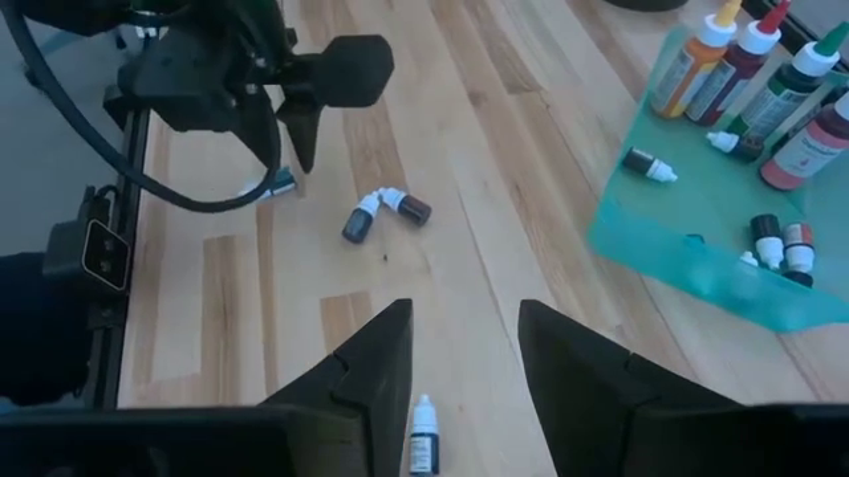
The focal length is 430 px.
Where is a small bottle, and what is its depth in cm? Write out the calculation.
Pixel: (697, 60)
Endpoints: (683, 46), (714, 67)
Apparent size = √((714 - 683)² + (67 - 46)²) = 37 px
Real size ≈ 3.4 cm
Distance = focal length × real size / apparent size = 430 × 3.4 / 37 = 39.5 cm
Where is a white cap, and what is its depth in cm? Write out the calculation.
Pixel: (426, 425)
Endpoints: (425, 395), (425, 432)
Apparent size = 432 - 395 = 37 px
Real size ≈ 2.4 cm
Distance = focal length × real size / apparent size = 430 × 2.4 / 37 = 27.9 cm
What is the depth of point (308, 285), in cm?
33.8
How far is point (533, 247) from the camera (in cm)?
36.2
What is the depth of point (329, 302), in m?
0.331
